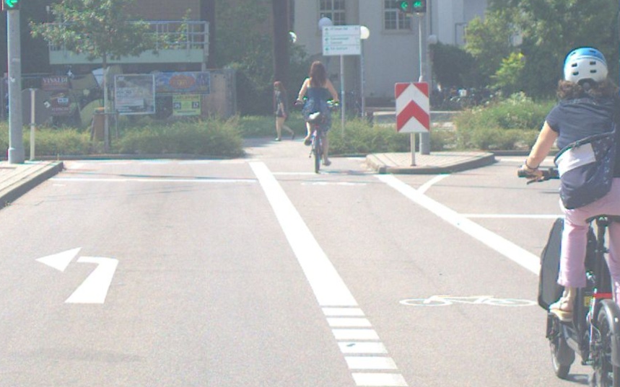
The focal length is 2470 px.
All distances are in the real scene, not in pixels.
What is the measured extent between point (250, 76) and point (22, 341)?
2470 inches

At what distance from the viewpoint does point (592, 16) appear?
62686 mm

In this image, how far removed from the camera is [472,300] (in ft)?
55.0

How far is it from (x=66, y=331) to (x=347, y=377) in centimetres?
250

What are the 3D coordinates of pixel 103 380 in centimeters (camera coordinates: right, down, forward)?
(-102, 92, 1221)

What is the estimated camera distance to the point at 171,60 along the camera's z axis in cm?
7591

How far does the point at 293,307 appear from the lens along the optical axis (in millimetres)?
16074

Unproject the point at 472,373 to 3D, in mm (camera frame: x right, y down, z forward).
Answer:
(830, 916, 12746)

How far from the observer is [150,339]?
1403 cm

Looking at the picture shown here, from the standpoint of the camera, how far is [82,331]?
14358 mm

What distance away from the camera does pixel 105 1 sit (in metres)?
65.2

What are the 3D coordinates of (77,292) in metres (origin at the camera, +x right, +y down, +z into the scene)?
(-1.60, 0.68, 16.97)

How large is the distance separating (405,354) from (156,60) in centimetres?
6283

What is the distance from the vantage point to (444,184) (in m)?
32.8

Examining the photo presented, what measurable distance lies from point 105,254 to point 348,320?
519cm

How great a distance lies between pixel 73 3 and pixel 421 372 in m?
64.8

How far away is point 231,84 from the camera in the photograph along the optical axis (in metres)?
76.3
